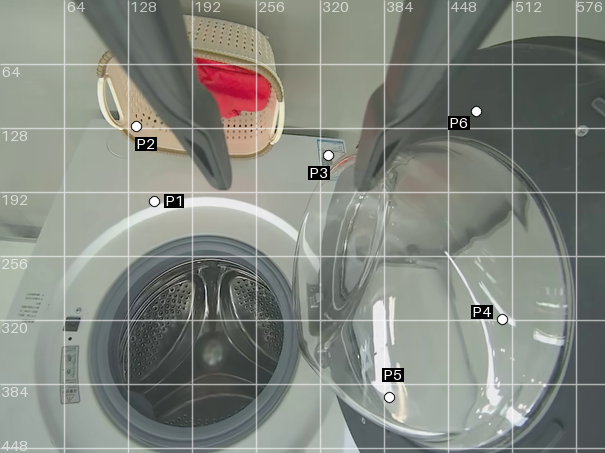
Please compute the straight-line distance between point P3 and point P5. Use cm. Around 53.9 cm
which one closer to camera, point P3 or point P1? Point P1
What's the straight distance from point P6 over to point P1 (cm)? Around 51.1 cm
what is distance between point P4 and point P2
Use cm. Around 60.6 cm
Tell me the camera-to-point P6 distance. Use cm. Around 25.6 cm
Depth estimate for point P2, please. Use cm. Around 55.3 cm
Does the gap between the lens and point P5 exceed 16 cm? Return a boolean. True
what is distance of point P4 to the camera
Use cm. Around 20.1 cm
